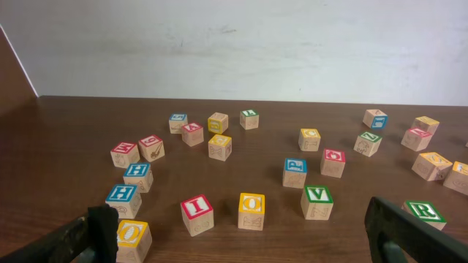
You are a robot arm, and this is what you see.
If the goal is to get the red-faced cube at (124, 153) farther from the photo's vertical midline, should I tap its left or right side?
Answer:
right
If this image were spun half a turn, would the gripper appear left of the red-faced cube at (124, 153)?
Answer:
yes
